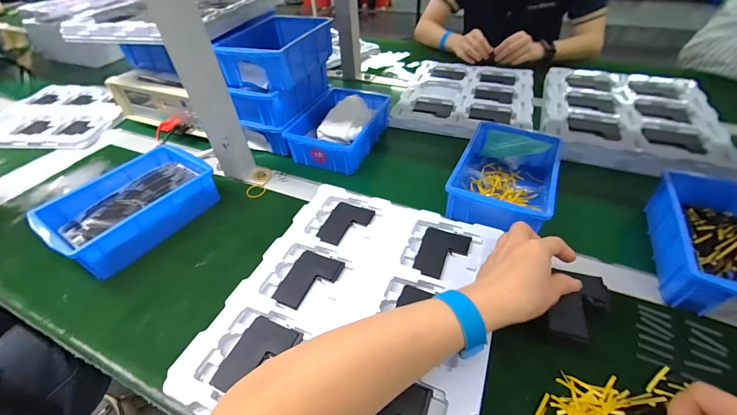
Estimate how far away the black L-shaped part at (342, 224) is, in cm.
45.2
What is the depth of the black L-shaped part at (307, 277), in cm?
38.7
